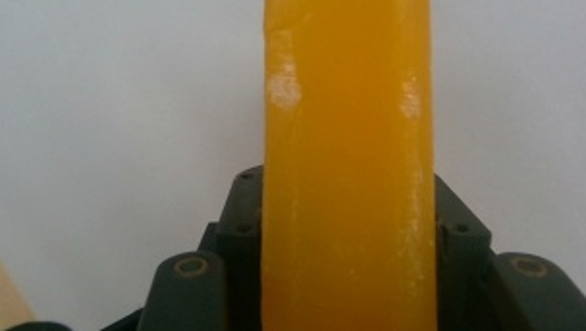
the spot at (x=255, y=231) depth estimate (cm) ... 8.0
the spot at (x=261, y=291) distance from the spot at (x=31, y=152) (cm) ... 13.6
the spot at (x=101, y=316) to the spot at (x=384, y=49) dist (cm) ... 14.4
